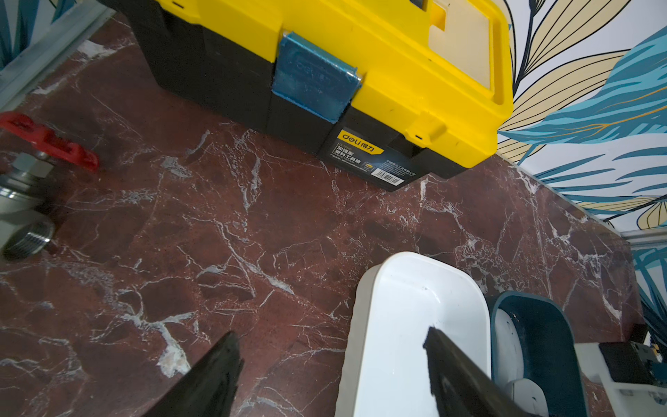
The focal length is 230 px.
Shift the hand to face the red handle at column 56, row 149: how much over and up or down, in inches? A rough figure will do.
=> 9 inches left, 2 inches up.
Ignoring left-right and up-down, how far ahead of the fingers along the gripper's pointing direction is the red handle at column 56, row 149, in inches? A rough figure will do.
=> About 5 inches.
